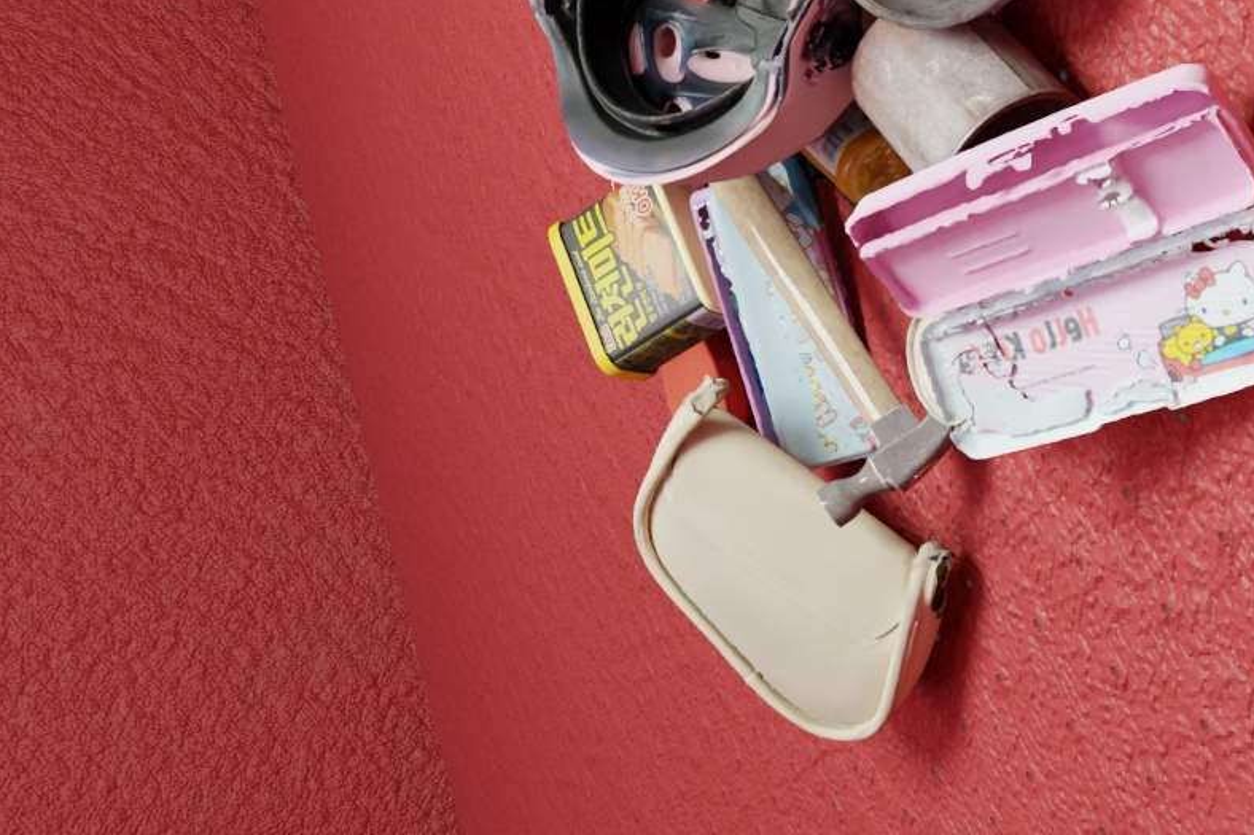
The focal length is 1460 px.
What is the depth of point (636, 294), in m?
1.055
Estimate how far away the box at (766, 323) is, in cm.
103.5
